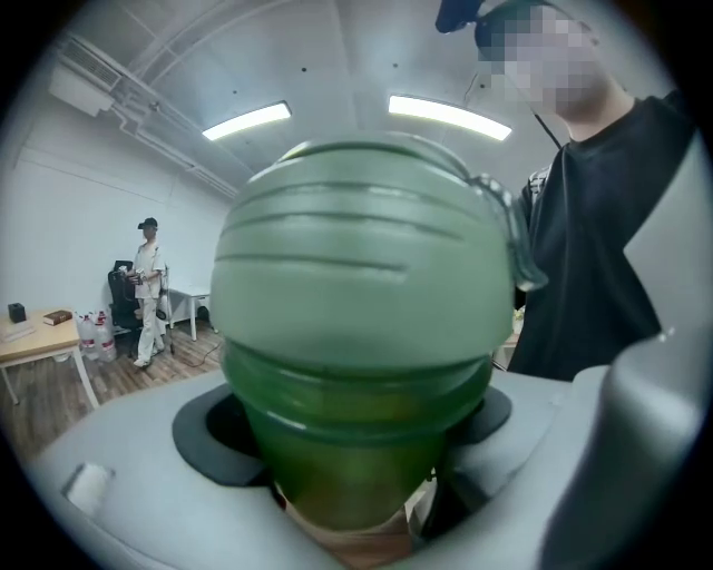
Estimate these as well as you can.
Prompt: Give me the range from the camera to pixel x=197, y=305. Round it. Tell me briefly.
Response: Roughly 9 feet.

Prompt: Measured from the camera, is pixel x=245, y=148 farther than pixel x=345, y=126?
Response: Yes

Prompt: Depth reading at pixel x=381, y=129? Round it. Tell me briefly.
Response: The camera is 7 feet from pixel x=381, y=129.

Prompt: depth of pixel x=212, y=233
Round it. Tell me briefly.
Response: Estimated at 10 feet.

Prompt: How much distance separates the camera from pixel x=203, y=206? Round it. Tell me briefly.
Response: Estimated at 8 feet.

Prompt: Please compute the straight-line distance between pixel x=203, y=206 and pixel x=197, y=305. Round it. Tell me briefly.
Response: My estimate is 7 feet.

